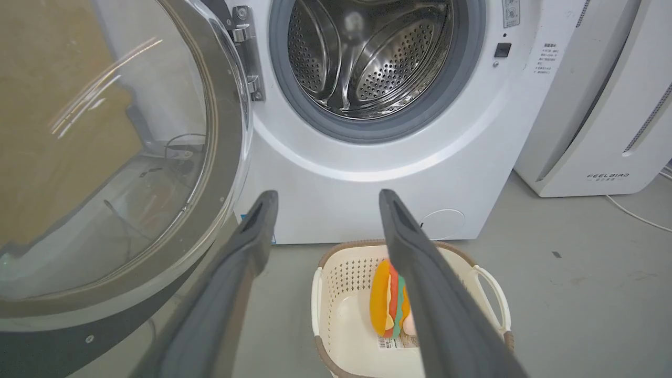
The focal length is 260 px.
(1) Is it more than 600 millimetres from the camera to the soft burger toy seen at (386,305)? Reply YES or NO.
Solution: NO
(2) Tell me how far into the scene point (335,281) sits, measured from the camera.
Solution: Estimated at 54.4 centimetres.
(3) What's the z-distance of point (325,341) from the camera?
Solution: Around 41.7 centimetres.
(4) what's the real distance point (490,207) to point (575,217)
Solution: Just about 41.0 centimetres.
